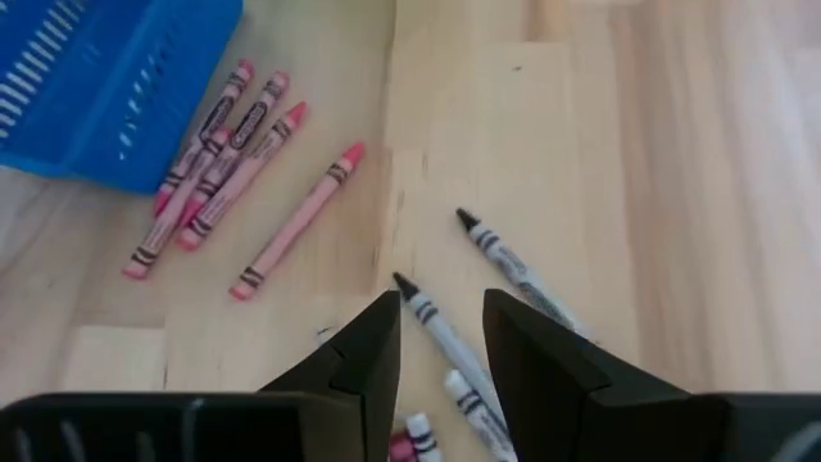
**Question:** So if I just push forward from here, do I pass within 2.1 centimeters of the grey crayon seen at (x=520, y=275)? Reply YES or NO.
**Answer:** NO

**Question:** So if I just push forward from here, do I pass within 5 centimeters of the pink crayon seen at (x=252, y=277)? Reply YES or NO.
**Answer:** NO

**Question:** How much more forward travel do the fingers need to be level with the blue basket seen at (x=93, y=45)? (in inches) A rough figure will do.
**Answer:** Around 6 inches forward.

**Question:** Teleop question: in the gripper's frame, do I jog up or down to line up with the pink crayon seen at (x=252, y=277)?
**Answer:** For pointing at the pink crayon seen at (x=252, y=277), the required vertical shift in the gripper's frame is down.

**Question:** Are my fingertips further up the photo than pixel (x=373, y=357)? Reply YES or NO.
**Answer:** YES.

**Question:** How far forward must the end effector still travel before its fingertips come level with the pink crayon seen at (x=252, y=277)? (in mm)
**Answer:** 68 millimeters or so.

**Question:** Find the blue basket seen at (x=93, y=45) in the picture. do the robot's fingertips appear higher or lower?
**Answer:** The robot's fingertips are lower in the picture.

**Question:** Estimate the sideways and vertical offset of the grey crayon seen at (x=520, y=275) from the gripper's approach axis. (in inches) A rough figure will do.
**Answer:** The alignment correction needed for the grey crayon seen at (x=520, y=275) in the gripper's own frame is 1 inch to the right and 1 inch down.

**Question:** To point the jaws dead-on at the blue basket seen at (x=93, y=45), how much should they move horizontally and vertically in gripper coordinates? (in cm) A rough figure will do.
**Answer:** You'd move 19 centimeters to the left and 7 centimeters up.

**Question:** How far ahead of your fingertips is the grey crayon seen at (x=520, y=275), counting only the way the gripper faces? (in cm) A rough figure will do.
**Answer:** 6 centimeters.

